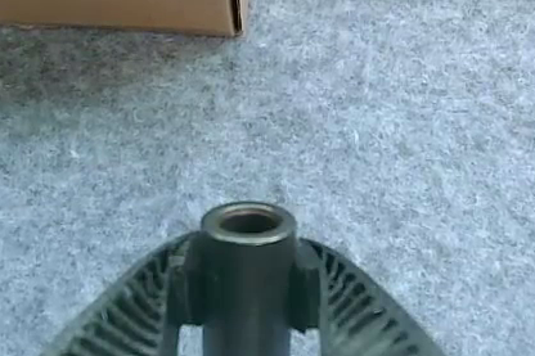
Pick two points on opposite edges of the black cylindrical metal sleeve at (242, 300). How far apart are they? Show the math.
Real size: about 1.6 cm
Edge pixels: (205, 300), (287, 300)
Size in pixels = 287 - 205 = 82 px
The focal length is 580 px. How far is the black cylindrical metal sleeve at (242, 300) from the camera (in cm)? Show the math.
Depth = focal length * real size / size in pixels = 580 * 1.6 / 82 = 11.3 cm
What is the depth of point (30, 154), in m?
0.21
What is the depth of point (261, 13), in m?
0.22
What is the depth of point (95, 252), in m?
0.19
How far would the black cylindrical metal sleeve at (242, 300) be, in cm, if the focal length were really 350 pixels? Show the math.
Depth = focal length * real size / size in pixels = 350 * 1.6 / 82 = 6.8 cm
